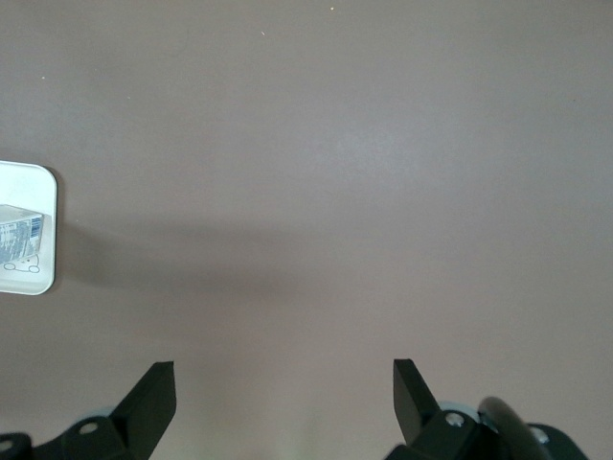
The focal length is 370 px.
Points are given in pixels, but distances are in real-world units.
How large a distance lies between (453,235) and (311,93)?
0.331m

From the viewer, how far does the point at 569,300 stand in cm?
63.8

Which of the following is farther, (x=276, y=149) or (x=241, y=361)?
(x=241, y=361)

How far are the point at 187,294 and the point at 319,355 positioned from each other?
252 mm

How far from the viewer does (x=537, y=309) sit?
2.099ft

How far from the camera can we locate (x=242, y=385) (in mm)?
657

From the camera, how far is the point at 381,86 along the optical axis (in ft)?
1.942

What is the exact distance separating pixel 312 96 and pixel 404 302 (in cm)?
37.7

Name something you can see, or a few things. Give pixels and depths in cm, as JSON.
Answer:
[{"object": "milk", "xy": [20, 236], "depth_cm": 56.9}]

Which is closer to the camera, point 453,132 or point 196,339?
point 453,132

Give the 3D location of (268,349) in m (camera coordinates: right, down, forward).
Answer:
(-0.070, 0.206, 0.648)

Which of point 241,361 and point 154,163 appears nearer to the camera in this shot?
point 154,163

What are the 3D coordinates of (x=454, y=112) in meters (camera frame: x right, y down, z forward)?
(0.236, -0.193, 0.597)

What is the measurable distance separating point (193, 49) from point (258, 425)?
651 millimetres

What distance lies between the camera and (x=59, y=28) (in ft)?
1.901

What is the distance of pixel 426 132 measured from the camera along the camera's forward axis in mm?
601

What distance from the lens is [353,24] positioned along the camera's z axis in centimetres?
57.9

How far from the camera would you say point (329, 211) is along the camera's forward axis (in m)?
0.618
